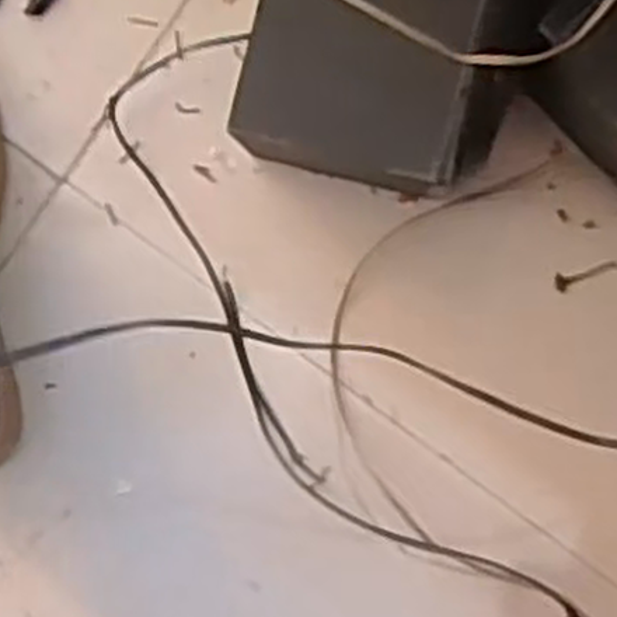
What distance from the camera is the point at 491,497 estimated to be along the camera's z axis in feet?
2.20

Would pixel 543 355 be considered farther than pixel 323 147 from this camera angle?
Yes

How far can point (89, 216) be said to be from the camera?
0.67 metres

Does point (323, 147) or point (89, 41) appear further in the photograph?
point (89, 41)

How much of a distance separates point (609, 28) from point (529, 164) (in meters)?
0.13

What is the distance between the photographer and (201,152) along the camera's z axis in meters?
0.67

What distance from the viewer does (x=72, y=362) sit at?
681mm

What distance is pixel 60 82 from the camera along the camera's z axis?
0.67 m

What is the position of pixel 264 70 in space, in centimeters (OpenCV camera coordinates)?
(-2.2, -11.7, 55.3)

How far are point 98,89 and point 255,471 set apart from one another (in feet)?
0.82

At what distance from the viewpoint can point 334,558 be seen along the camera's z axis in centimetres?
68.1

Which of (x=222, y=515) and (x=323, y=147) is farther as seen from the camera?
(x=222, y=515)

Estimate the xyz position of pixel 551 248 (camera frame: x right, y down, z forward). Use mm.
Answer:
(140, -35, 665)

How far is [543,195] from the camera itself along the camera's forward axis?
66.3 centimetres

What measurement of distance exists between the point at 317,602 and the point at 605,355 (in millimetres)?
224

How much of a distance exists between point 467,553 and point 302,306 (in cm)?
17.5

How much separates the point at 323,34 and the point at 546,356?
239mm

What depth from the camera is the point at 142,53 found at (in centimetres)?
67.1

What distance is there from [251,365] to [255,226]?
0.08 metres

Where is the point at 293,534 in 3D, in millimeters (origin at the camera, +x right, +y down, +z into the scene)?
(-9, 137, 681)

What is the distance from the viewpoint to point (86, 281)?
2.210ft
